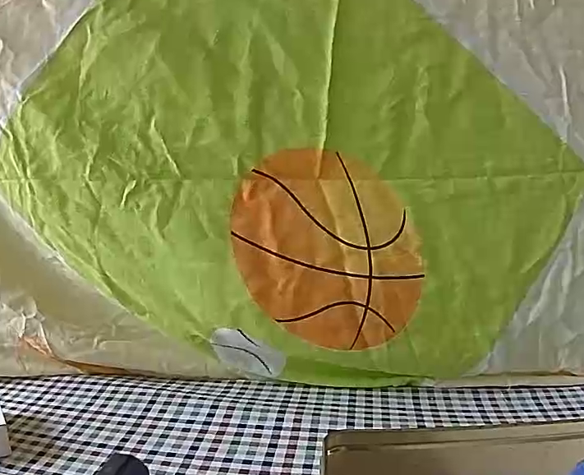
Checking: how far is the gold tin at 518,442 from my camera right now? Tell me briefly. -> I'd estimate 0.262 m.
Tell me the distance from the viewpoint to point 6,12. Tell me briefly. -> Estimated at 0.371 m.
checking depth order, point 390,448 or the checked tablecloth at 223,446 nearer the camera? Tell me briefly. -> Should be point 390,448.
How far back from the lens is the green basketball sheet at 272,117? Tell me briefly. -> 0.382 m from the camera.
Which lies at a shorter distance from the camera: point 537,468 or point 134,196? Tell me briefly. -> Closer: point 537,468
